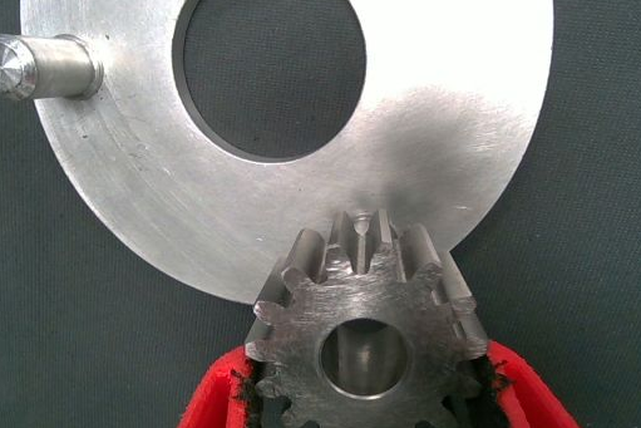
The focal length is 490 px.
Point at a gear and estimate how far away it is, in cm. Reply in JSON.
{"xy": [373, 347], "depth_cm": 9.1}
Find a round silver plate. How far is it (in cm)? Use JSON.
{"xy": [454, 5], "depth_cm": 10.9}
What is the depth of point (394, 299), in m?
0.08
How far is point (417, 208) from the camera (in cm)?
12.4
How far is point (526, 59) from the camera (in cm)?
11.0
